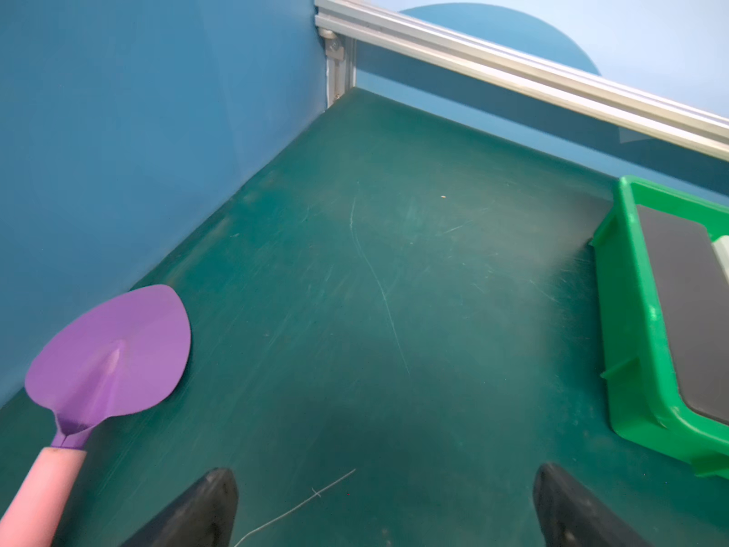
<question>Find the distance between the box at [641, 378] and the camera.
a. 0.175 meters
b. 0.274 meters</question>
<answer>a.</answer>
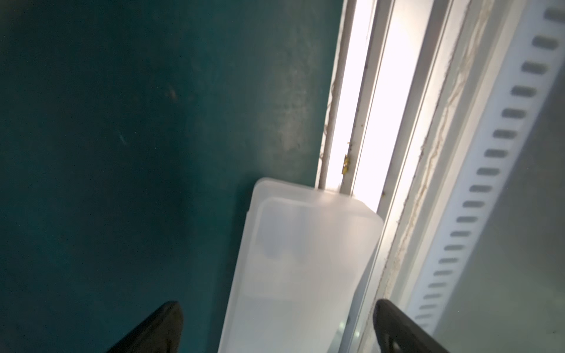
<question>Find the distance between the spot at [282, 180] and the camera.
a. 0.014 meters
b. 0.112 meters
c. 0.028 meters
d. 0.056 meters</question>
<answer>b.</answer>
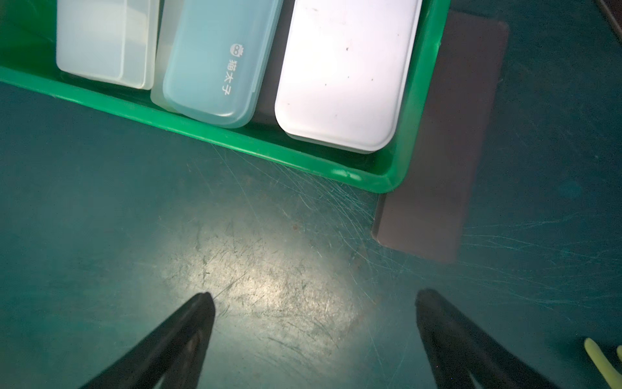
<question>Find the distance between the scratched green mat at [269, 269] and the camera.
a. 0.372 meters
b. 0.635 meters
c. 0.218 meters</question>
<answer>c.</answer>
